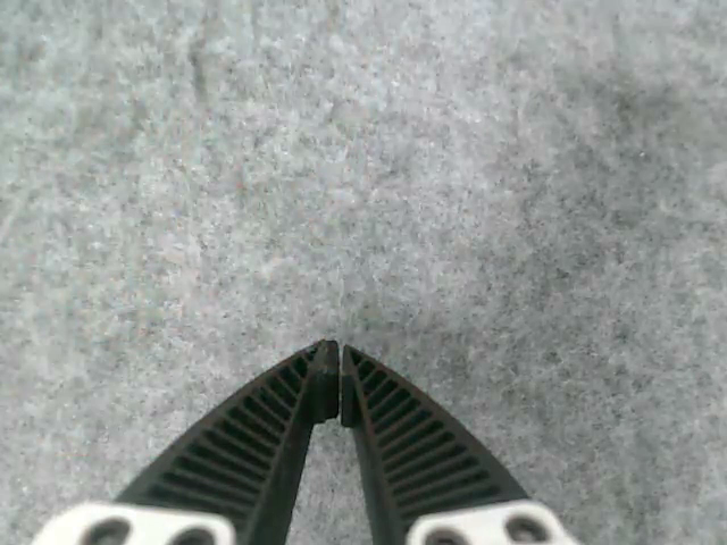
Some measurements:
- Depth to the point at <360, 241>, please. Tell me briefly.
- From the lens, the point at <360, 241> is about 5 inches away.
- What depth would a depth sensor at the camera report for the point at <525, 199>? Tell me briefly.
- In camera coordinates, the point at <525, 199> has a depth of 5 inches.
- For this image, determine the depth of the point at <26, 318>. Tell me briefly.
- The depth of the point at <26, 318> is 5 inches.
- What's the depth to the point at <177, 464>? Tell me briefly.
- The range from the camera to the point at <177, 464> is 3 inches.
